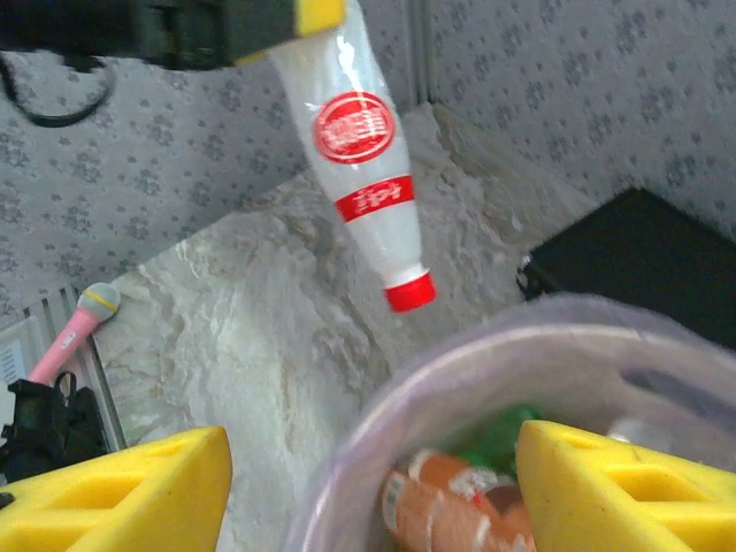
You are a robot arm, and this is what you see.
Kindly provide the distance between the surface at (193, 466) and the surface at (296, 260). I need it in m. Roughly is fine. Somewhere around 0.62 meters.
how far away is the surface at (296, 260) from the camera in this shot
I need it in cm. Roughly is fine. That's 69 centimeters.
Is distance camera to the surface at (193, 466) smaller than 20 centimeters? Yep.
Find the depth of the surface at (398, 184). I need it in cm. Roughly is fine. Roughly 25 centimeters from the viewpoint.
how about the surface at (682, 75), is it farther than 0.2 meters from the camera Yep.
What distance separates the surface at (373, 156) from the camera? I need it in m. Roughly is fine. That's 0.24 meters.
